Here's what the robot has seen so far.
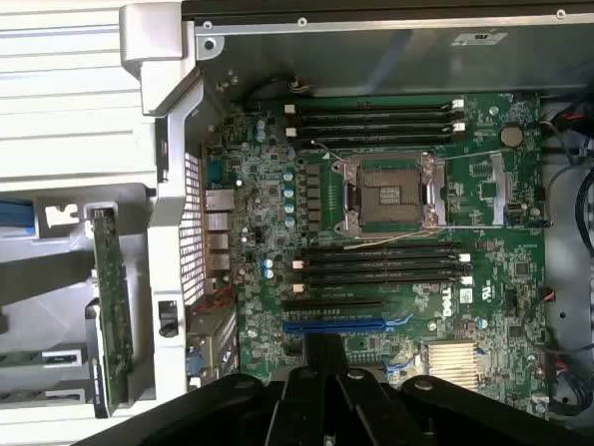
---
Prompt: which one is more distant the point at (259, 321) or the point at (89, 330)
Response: the point at (259, 321)

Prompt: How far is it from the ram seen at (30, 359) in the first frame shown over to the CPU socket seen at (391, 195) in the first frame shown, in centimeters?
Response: 36.7cm

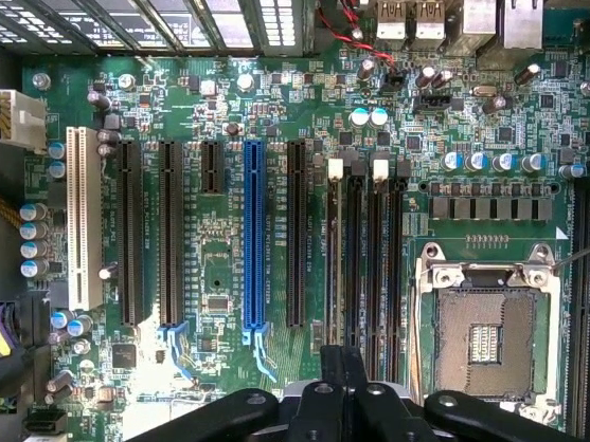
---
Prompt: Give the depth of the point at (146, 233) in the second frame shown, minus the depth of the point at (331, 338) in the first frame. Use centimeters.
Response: 6.7cm

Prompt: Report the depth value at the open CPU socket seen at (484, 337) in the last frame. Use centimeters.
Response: 20.4cm

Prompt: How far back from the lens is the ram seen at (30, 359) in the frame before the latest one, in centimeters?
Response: 36.0cm

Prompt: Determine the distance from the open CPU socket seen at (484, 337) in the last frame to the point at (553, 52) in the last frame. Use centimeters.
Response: 14.7cm

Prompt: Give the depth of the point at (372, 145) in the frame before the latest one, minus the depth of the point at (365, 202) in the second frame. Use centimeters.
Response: 15.1cm

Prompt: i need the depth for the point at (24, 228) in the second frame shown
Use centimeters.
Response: 20.1cm

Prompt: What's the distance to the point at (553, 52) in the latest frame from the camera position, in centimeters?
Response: 20.3cm

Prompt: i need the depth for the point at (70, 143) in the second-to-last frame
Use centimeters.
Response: 37.6cm

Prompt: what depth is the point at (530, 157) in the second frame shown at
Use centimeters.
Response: 19.7cm

